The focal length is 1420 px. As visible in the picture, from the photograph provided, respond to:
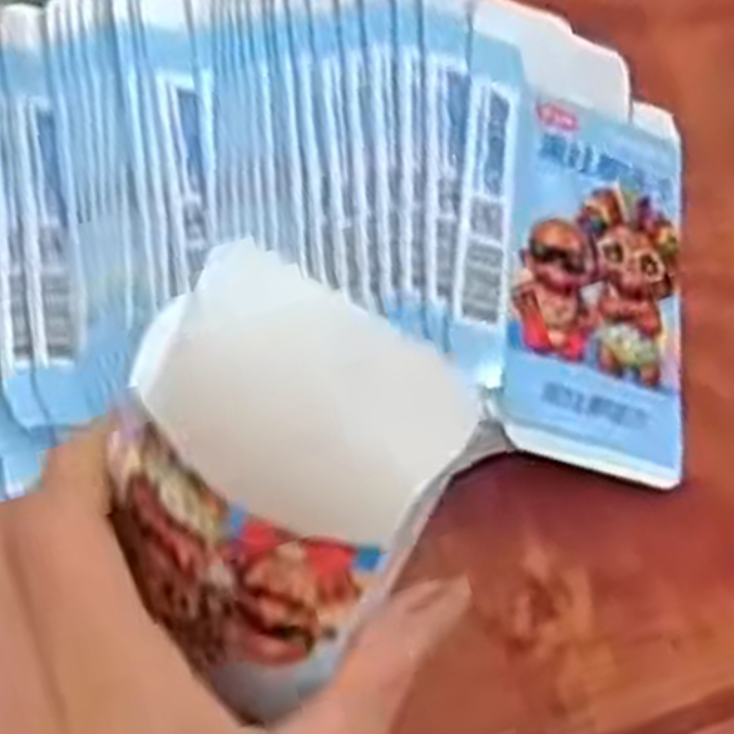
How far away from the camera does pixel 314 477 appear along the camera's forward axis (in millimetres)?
297

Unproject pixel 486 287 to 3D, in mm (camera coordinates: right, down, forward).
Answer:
(36, -24, 425)

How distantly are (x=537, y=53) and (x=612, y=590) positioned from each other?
172mm

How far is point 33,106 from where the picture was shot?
41.1cm

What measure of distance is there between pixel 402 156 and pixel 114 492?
0.17 meters

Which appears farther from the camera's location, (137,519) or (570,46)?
(570,46)

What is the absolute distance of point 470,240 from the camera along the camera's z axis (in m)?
0.43

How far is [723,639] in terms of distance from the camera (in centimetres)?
43.2

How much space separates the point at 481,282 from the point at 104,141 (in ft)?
0.39

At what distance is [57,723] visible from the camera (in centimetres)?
28.3

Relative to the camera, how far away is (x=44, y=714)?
285mm

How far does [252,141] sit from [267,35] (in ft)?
0.12

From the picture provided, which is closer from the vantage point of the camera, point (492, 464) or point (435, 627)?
point (435, 627)

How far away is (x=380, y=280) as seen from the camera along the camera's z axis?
416 mm

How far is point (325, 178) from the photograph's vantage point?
0.42m

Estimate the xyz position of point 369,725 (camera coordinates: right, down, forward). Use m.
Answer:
(0.001, 0.074, 0.312)

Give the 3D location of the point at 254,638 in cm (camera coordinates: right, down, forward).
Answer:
(-2.4, 5.6, 30.8)

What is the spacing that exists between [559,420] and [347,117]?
11.1 cm

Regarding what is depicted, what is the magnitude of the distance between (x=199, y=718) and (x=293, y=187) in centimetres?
17.6

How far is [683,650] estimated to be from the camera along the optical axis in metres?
0.43
